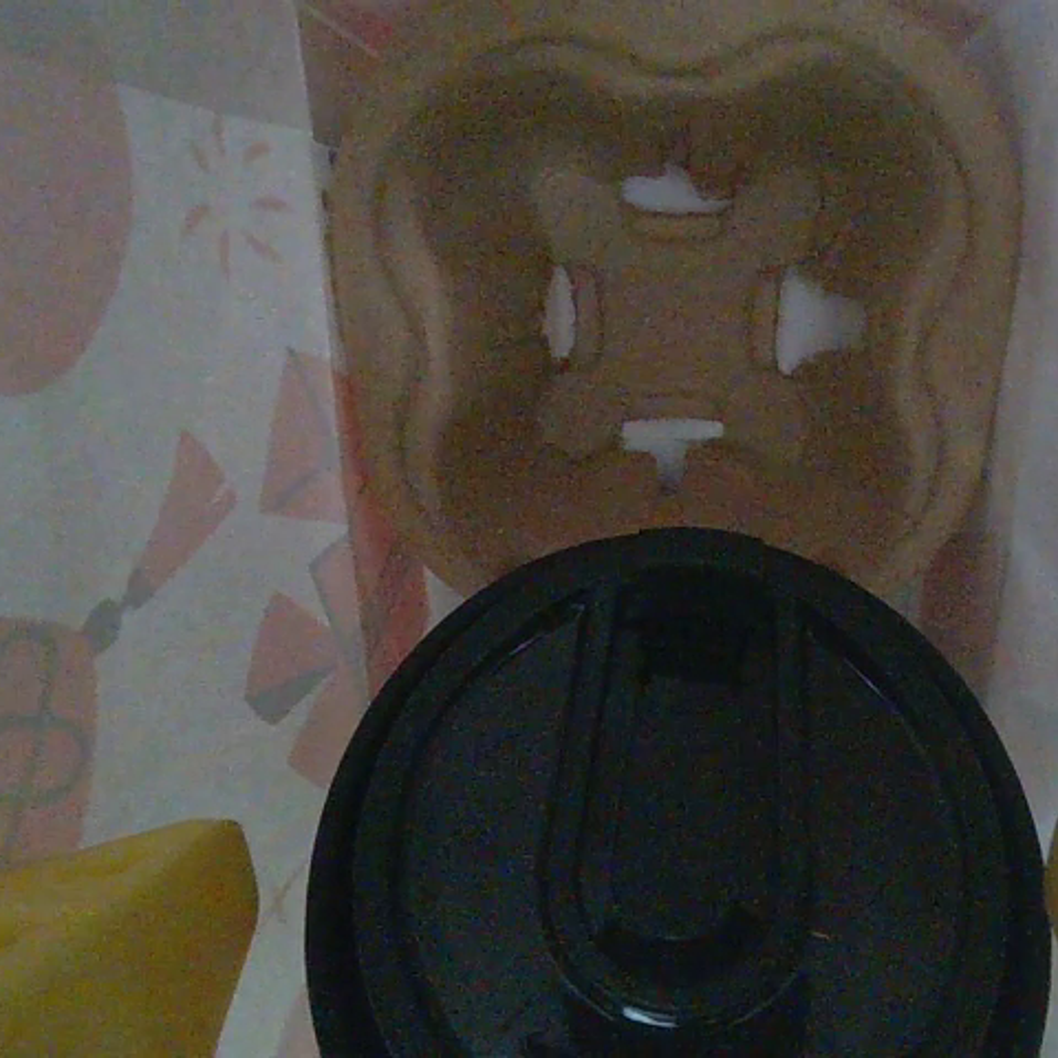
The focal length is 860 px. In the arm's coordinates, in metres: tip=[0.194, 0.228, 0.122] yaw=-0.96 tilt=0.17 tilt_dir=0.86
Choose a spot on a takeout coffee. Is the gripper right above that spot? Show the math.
Takeout coffee: pixel (673, 816)
Spot straight below the gripper: (652, 855)
Offset right in the picture ≈ 0.002 m
Offset up in the picture ≈ 0.003 m
Picture right, in the arm's axes = (cos(yaw), sin(yaw)) = (cos(-0.96), sin(-0.96)) = (0.574, -0.819)
Picture up, in the arm's axes = (-sin(yaw), cos(yaw)) = (0.819, 0.574)
Move = offset right × picture right + offset up × picture up = 0.002 × (0.574, -0.819) + 0.003 × (0.819, 0.574) = (0.004, 0.000) m
Goal = tip + move = (0.194, 0.228) + (0.004, 0.000) = (0.198, 0.228) m
Length of the move = √(0.004² + 0.000²) = 0.004 m
Lined up (within 0.02 m)? 0.004 < 0.02, so yes
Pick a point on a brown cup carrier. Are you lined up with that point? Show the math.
Brown cup carrier: pixel (684, 287)
Spot straight below the gripper: (652, 855)
Offset right in the picture ≈ 0.004 m
Offset up in the picture ≈ 0.060 m
Picture right, in the arm's axes = (cos(yaw), sin(yaw)) = (cos(-0.96), sin(-0.96)) = (0.574, -0.819)
Picture up, in the arm's axes = (-sin(yaw), cos(yaw)) = (0.819, 0.574)
Move = offset right × picture right + offset up × picture up = 0.004 × (0.574, -0.819) + 0.060 × (0.819, 0.574) = (0.051, 0.031) m
Goal = tip + move = (0.194, 0.228) + (0.051, 0.031) = (0.245, 0.259) m
Length of the move = √(0.051² + 0.031²) = 0.060 m
Lined up (within 0.02 m)? 0.060 ≥ 0.02, so no
